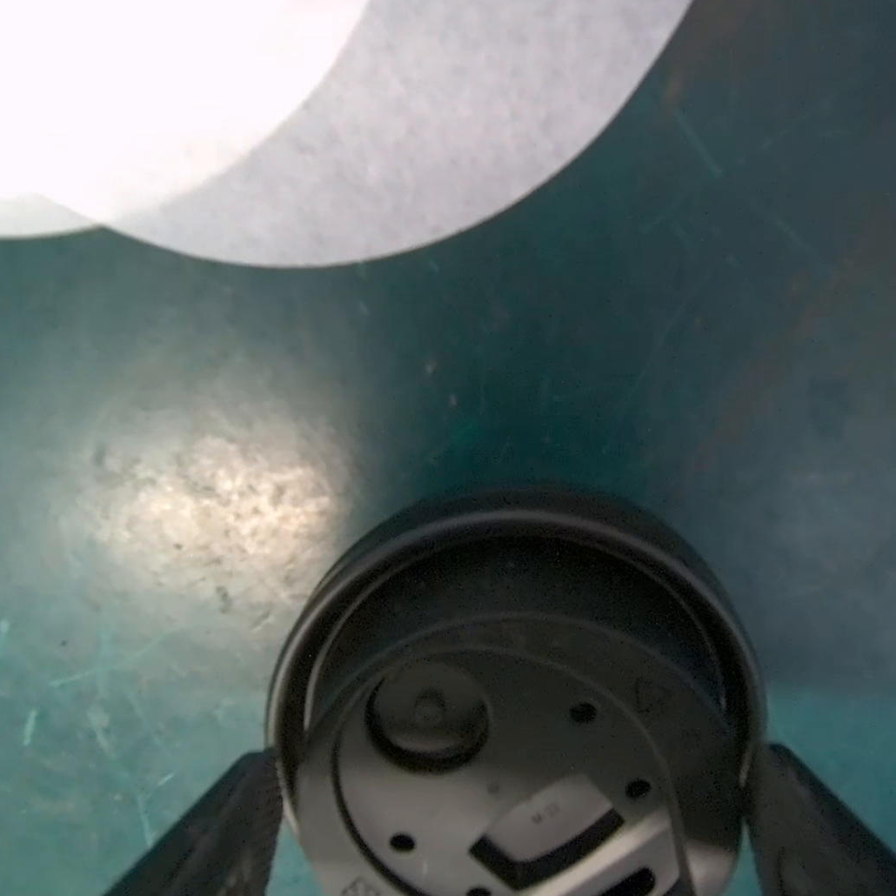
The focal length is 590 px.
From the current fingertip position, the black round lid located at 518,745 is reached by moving 0.003 meters right, 0.013 meters up and 0.000 meters back.
